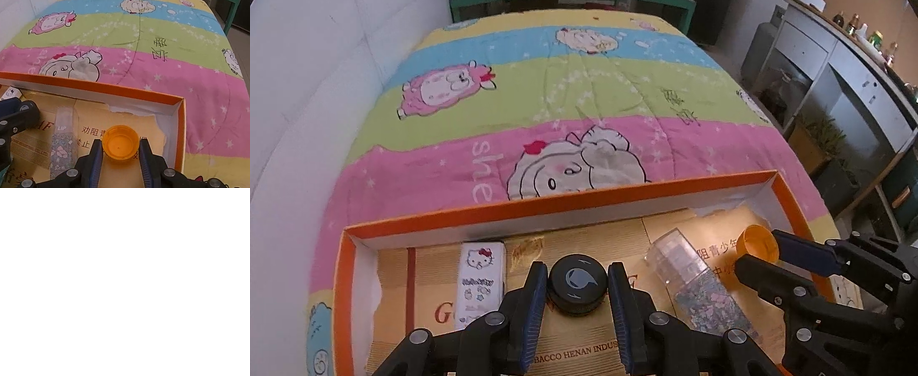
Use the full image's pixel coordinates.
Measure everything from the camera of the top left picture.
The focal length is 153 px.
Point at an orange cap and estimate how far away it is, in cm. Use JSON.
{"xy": [120, 145], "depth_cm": 11.9}
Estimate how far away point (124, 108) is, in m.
0.159
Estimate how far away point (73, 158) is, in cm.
11.8
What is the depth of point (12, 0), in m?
0.245
